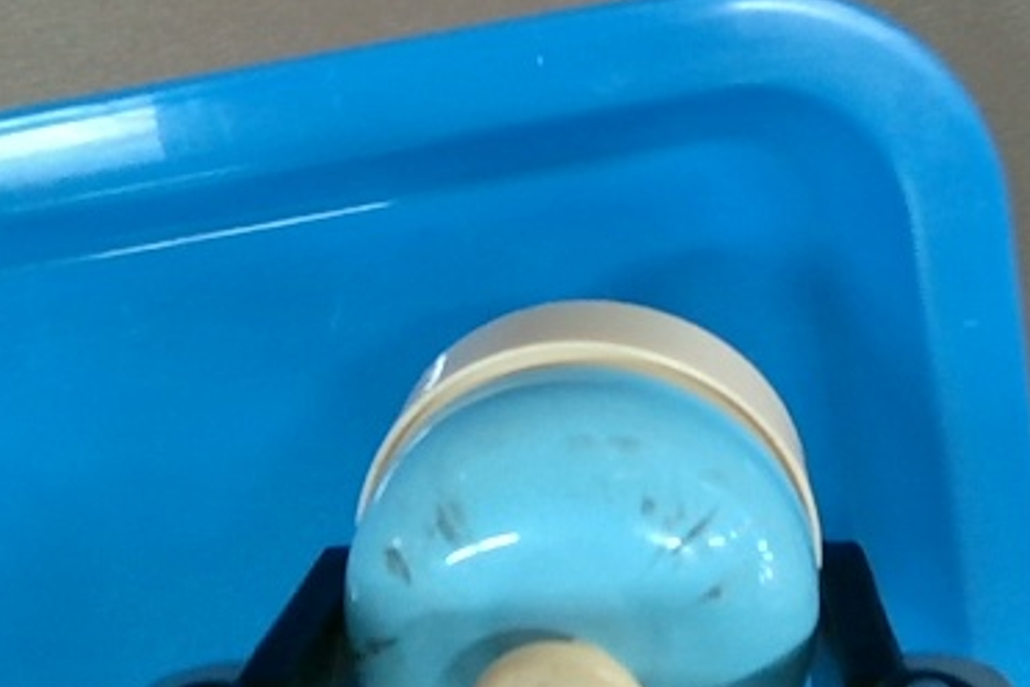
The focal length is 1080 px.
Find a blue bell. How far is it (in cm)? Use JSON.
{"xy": [585, 599], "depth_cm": 11.3}
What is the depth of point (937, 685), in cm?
11.3
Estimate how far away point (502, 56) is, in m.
0.14
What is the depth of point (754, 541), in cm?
11.9
